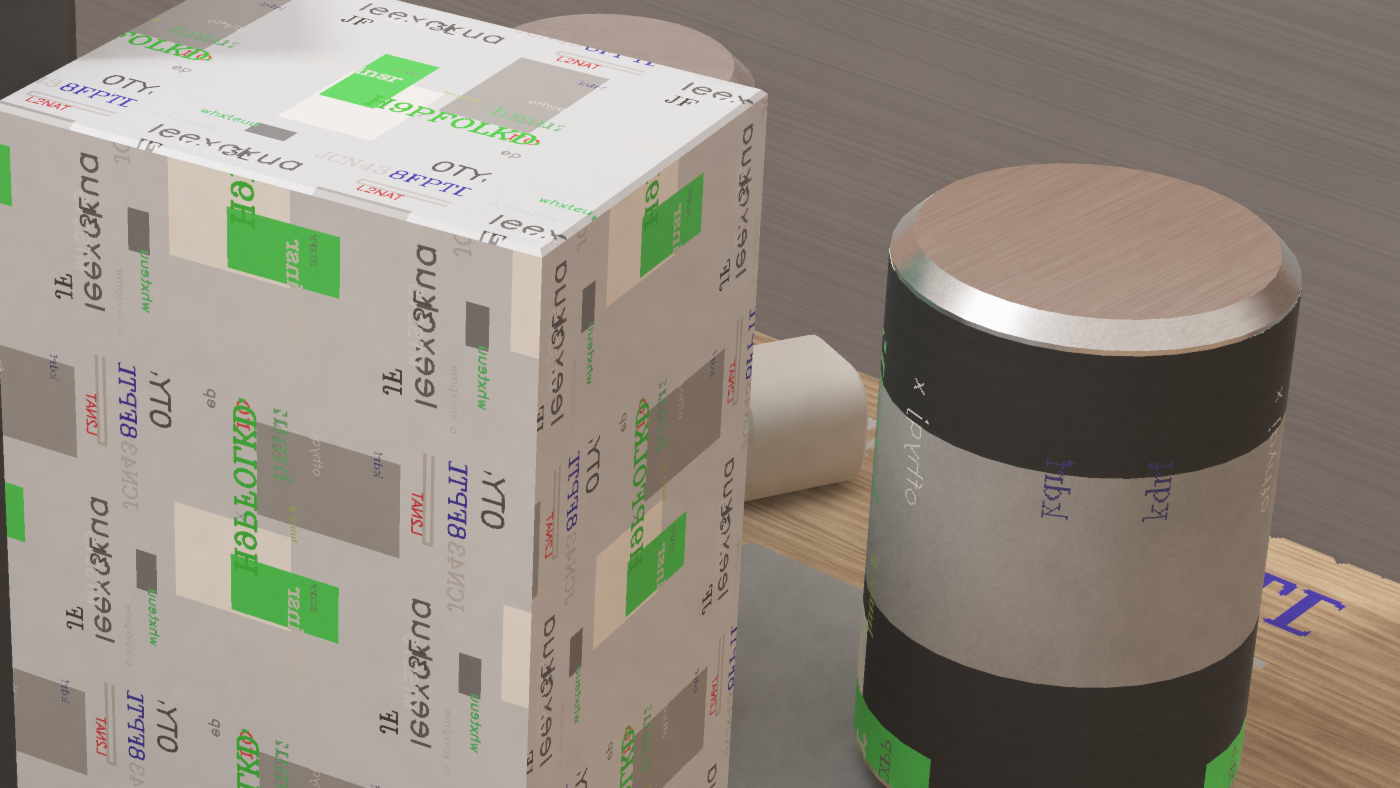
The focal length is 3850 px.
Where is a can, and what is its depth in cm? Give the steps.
Pixel: (1072, 482)
Opposite edges: (873, 467), (1274, 497)
Apparent size = sqrt((1274 - 873)**2 + (497 - 467)**2) = 402 px
True size ~ 7.3 cm
Distance from the camera = focal length * true size / apparent size = 3850 * 7.3 / 402 = 69.9 cm
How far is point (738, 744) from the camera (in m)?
0.740
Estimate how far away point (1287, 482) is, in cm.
106.7
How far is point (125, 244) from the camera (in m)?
0.554
